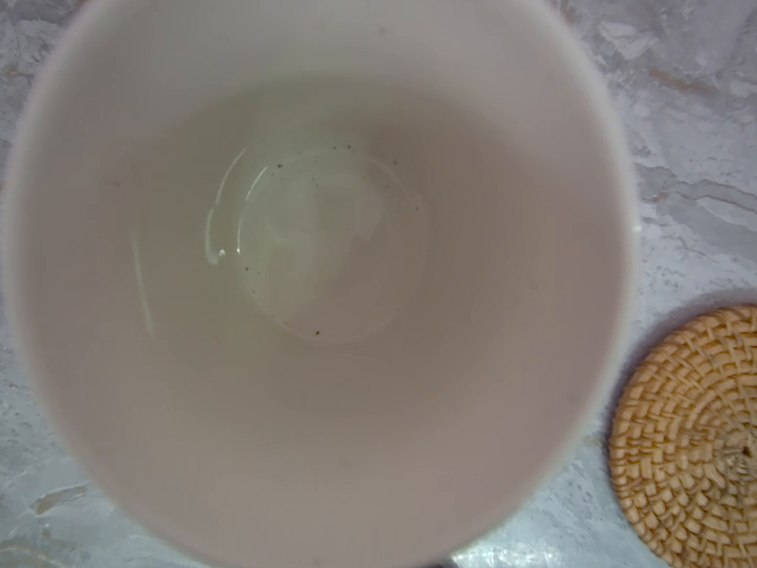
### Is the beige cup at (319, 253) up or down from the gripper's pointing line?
Up.

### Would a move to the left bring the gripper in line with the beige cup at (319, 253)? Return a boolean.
True

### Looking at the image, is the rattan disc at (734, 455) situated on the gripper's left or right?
Right.

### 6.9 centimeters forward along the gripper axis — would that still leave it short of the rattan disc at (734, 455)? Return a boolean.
False

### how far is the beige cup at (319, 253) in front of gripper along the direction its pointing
Around 59 millimeters.

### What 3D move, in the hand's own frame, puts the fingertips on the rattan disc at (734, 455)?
156 millimeters to the right, 36 millimeters down, 36 millimeters forward.

